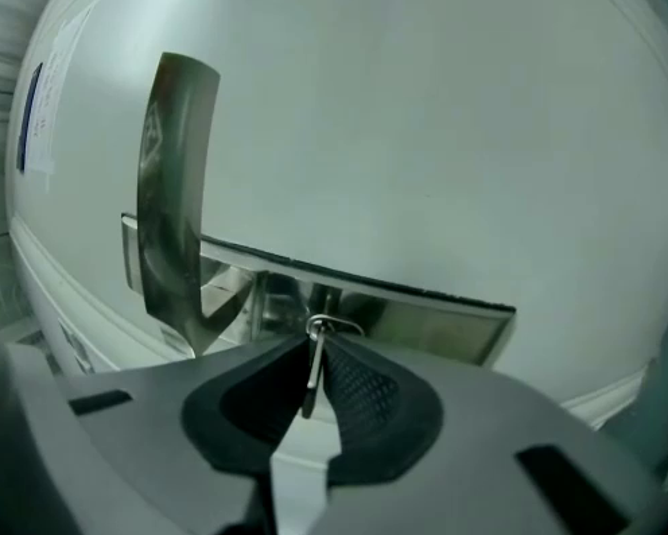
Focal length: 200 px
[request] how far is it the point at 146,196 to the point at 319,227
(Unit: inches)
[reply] approx. 3.5in
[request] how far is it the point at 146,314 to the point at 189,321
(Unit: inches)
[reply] approx. 5.2in
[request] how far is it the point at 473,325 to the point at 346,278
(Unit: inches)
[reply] approx. 3.7in
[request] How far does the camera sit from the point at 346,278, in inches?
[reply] approx. 4.8in
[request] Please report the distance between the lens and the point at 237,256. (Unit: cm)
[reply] approx. 11.8cm
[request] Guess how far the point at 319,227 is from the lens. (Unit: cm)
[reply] approx. 11.5cm
